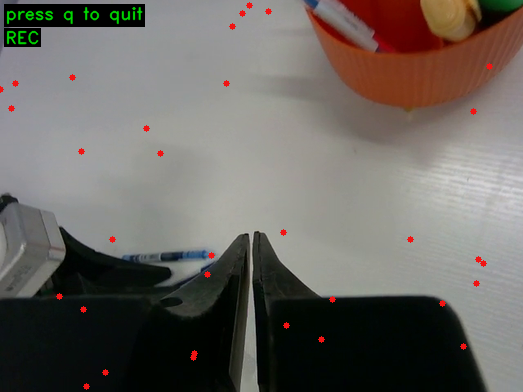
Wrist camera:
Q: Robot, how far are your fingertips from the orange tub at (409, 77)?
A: 0.146 metres
